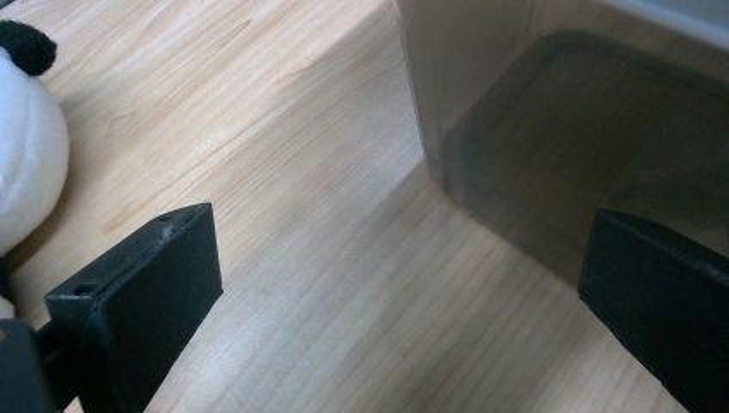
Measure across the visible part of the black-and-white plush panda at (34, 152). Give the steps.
Physical size: about 9.2 cm
Edge pixels: (34, 30), (34, 229)
Size in pixels = 229 - 30 = 199 px
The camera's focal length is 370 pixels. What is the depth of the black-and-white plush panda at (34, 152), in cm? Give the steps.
Depth = focal length * physical size / size in pixels = 370 * 9.2 / 199 = 17.1 cm
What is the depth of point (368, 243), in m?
0.161
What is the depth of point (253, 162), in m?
0.190
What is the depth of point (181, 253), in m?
0.072
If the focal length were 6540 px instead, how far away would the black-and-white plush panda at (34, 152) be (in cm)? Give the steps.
Depth = focal length * physical size / size in pixels = 6540 * 9.2 / 199 = 302.4 cm
